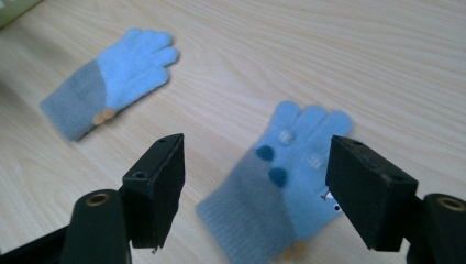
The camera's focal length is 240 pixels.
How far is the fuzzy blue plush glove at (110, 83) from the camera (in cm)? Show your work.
True size ≈ 13.4 cm
Opposite edges: (56, 126), (170, 38)
Apparent size = √((170 - 56)² + (126 - 38)²) = 144 px
Depth = focal length × true size / apparent size = 240 × 13.4 / 144 = 22.3 cm
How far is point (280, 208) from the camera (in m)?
0.158
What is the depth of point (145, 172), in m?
0.069
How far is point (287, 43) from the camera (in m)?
0.231
